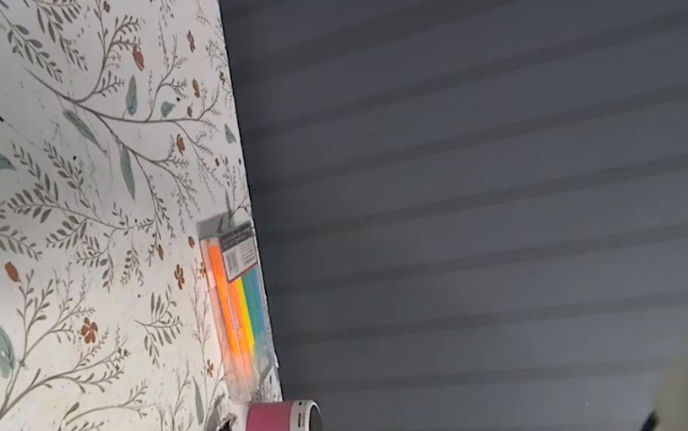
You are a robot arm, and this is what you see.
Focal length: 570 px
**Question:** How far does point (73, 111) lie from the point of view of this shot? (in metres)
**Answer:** 0.305

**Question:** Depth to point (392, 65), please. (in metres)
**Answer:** 0.633

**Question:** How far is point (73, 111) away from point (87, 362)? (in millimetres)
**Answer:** 133

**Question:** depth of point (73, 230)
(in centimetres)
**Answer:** 28.5

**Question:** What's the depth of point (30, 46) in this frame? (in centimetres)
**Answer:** 27.7

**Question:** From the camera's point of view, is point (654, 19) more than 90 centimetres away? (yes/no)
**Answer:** no

